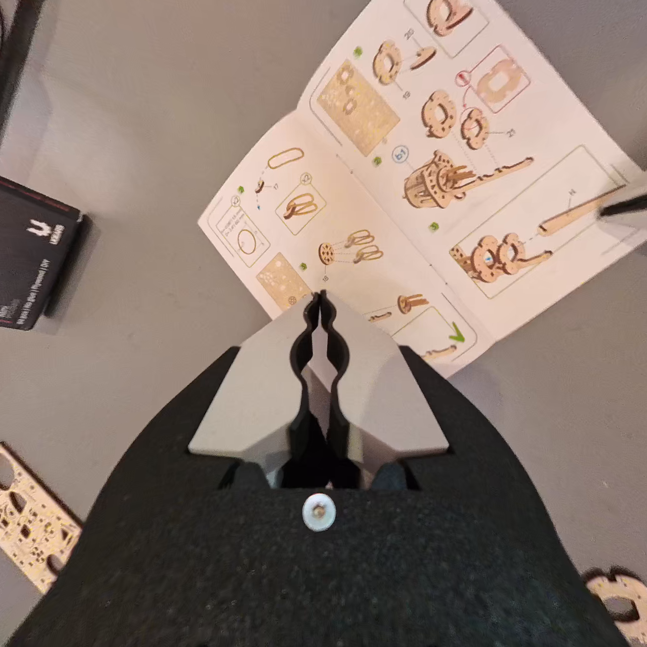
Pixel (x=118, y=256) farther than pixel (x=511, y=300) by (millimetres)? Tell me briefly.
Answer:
Something like 58mm.
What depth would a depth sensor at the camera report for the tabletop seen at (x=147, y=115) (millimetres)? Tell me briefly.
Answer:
Roughly 174mm.
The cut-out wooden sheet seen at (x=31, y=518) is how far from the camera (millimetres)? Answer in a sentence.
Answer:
I'd estimate 236mm.
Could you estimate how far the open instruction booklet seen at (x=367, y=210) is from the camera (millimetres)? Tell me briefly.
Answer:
146mm, roughly.
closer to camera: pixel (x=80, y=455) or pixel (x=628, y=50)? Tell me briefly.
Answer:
Should be pixel (x=628, y=50).
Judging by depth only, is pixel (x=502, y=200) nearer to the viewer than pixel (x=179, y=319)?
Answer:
Yes.
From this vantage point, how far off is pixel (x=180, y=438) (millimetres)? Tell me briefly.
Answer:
66mm.
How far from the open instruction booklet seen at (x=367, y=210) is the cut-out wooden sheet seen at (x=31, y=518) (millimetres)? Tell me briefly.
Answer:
roughly 372mm
